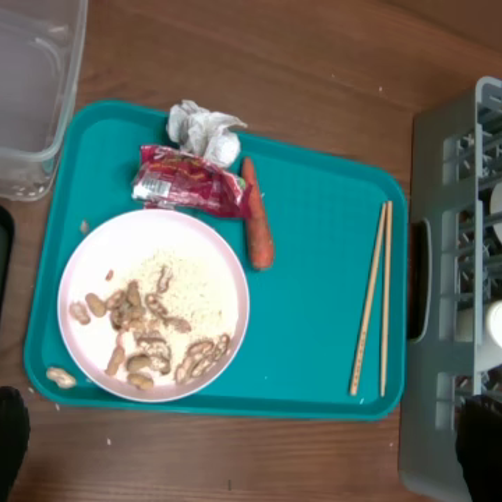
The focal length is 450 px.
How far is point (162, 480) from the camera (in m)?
0.436
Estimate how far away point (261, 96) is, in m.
0.553
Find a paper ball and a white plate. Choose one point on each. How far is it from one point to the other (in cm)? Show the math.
Paper ball: at (202, 131), depth ~ 45.1 cm
White plate: at (110, 251), depth ~ 44.4 cm
Offset in the image plane ~ 14.9 cm
Depth offset = 45.1 - 44.4 = 0.7 cm
Distance = sqrt(offset in the image plane**2 + depth offset**2) = sqrt(14.9**2 + 0.7**2) = 14.9 cm
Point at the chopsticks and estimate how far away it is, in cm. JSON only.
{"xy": [371, 301], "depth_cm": 55.1}
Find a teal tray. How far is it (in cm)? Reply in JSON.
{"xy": [313, 364], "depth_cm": 51.1}
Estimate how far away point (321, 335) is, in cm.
52.1
